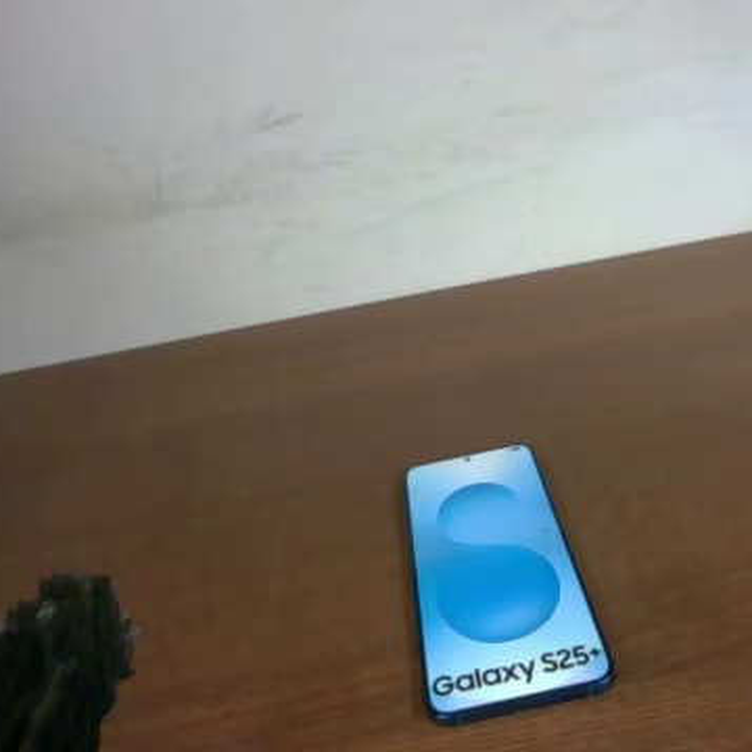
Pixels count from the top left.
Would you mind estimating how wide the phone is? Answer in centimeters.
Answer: 7.3
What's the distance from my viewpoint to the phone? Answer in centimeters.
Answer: 27.4
